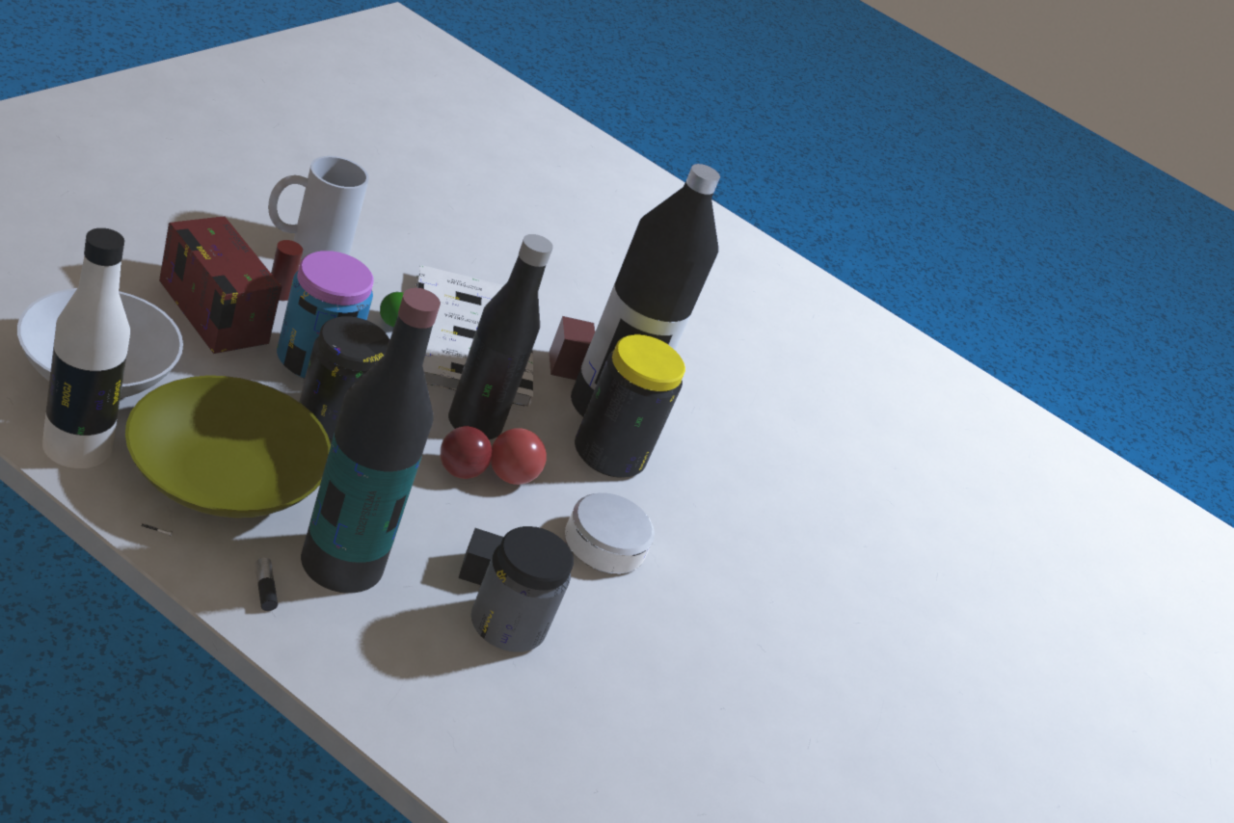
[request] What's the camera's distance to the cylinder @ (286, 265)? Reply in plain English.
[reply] Roughly 5.1 feet from the viewpoint.
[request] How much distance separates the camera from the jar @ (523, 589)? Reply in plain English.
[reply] Close to 4.1 feet.
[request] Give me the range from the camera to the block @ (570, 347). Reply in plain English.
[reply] It's about 5.3 feet away.
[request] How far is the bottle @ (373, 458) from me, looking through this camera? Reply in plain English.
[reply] Maybe 3.9 feet.
